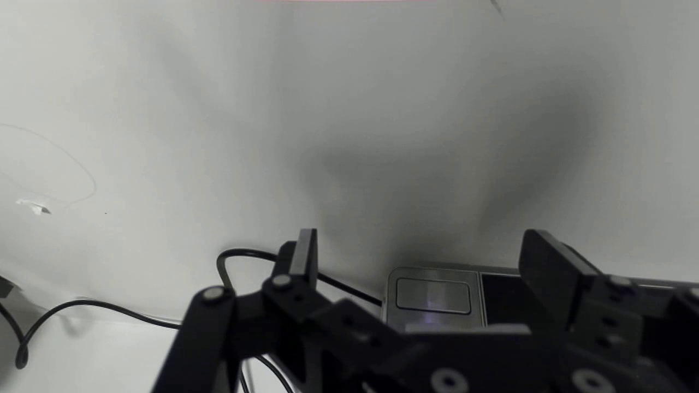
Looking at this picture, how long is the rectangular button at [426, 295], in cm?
Roughly 6.0 centimetres
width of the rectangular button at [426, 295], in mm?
Roughly 25 millimetres
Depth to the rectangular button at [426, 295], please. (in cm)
Roughly 31.0 centimetres
